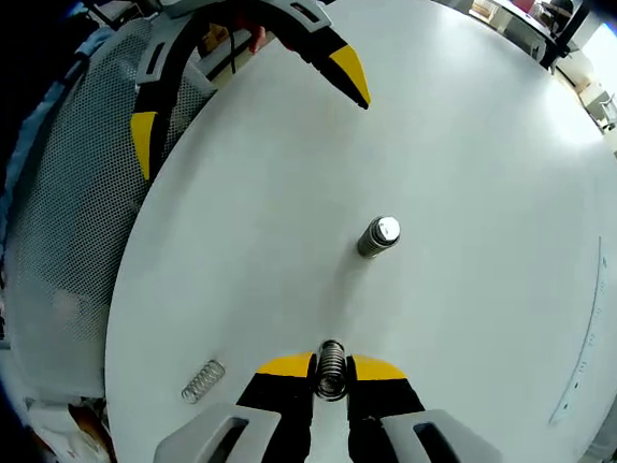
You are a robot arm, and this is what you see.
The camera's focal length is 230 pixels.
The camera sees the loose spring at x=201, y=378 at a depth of 14.1 cm.
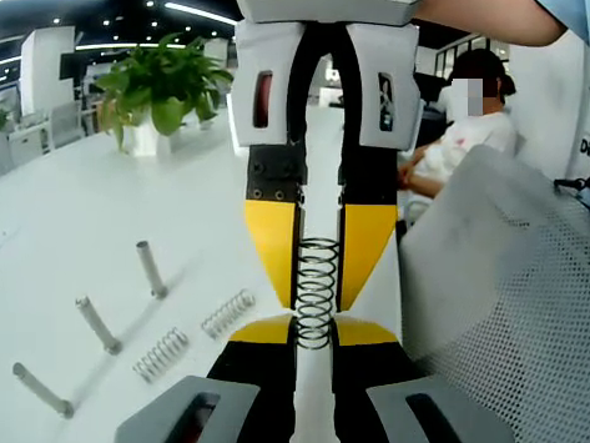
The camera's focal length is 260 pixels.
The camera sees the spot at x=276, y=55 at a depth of 9.7 cm.
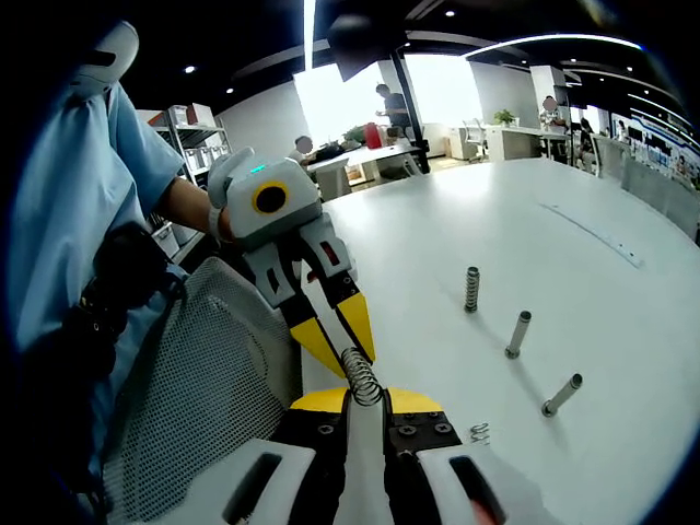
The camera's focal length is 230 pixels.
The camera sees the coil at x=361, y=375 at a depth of 12.5 cm.
